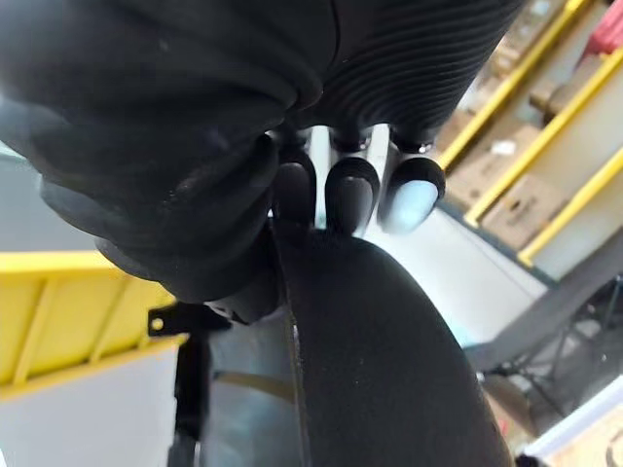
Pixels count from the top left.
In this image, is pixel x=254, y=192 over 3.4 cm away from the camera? Yep.
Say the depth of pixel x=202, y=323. 16.2 cm.
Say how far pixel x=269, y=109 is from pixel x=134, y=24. 2.7 cm.
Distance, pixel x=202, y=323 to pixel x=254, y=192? 11.6 cm.
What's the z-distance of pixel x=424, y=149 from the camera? 11.4 cm.
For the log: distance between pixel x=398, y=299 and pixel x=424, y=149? 6.1 cm.
